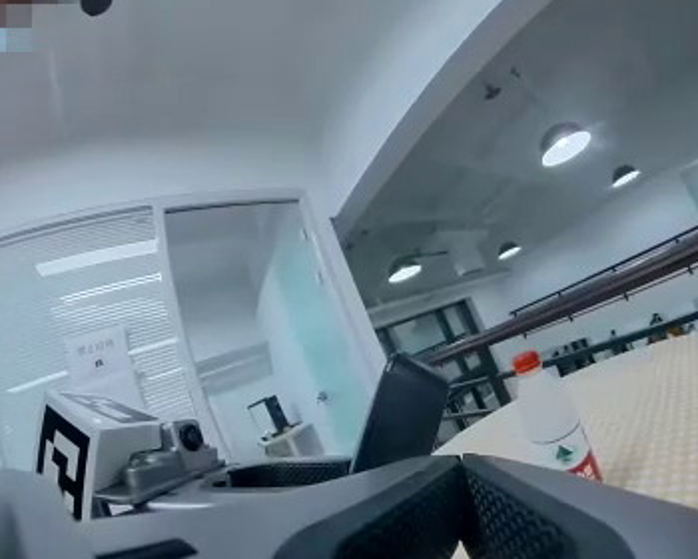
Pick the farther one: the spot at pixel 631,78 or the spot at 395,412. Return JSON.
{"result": "spot at pixel 631,78"}
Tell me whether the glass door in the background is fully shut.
No, it's open
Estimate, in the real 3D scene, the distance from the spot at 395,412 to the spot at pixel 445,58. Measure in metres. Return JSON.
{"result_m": 1.55}
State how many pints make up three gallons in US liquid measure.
Three US gallons make 24 US liquid pints.
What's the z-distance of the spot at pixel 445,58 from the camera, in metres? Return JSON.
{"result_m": 1.18}
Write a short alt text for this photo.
A tilted view past a gripper shows a bottle with a red cap on a checked surface, with an open office door and hanging lamps behind.
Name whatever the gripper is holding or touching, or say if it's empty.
Nothing visible
